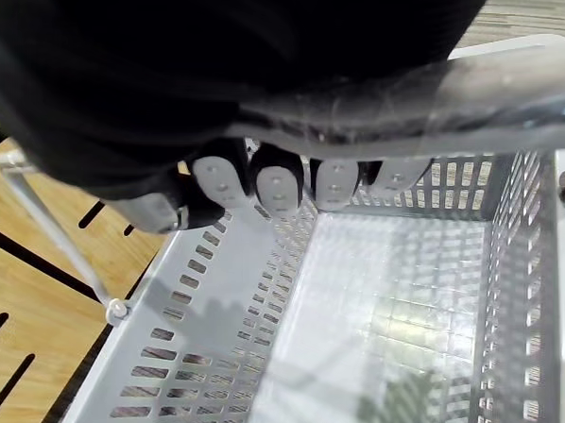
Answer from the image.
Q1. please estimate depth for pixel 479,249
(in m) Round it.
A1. About 0.31 m from the camera.

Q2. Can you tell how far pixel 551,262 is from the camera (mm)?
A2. 121 mm from the camera.

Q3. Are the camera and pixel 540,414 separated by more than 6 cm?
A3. Yep.

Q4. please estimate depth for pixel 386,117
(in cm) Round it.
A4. That's 5 cm.

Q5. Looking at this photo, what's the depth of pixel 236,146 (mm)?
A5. Maybe 82 mm.

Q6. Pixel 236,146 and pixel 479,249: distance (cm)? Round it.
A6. Straight line: 32 cm.

